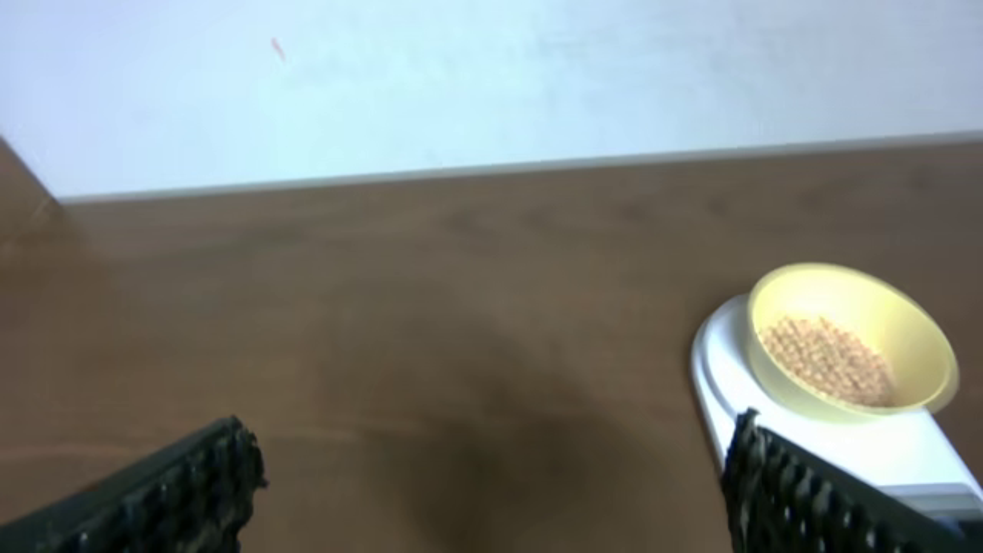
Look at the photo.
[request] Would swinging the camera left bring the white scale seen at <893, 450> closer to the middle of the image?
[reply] No
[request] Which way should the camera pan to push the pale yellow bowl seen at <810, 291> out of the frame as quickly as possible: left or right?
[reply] Left
